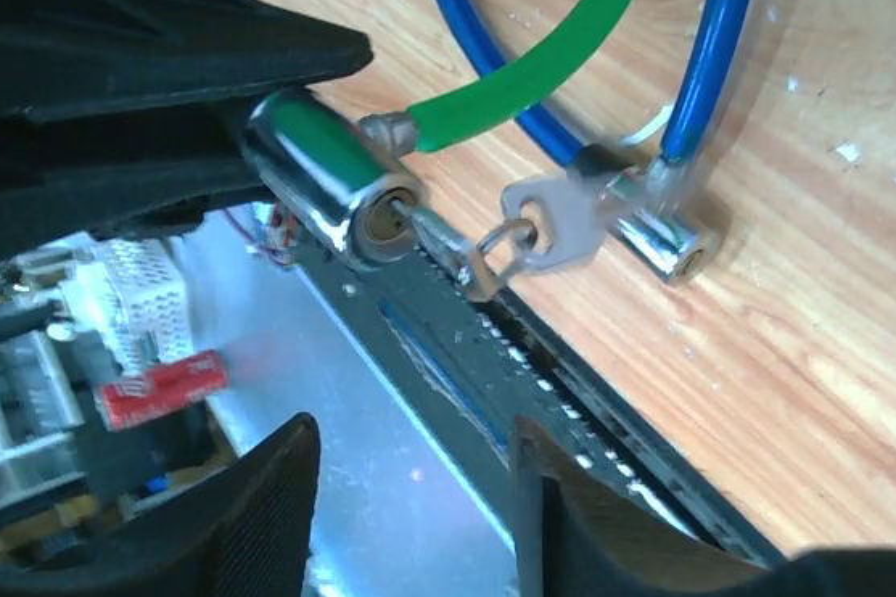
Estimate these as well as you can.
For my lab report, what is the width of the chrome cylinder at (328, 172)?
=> 21 mm
